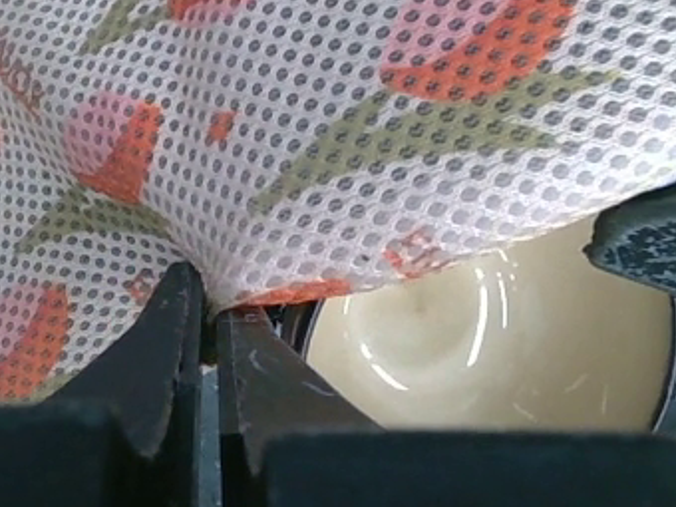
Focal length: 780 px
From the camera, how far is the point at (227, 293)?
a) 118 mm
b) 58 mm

a

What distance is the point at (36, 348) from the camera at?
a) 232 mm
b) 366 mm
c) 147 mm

c

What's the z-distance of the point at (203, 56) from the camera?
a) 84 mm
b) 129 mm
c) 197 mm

b

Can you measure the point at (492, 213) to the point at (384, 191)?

15 mm

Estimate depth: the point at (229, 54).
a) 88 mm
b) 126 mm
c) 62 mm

b

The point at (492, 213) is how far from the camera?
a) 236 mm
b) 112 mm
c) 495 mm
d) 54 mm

b

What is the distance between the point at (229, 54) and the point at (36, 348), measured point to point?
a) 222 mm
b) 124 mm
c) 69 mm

c

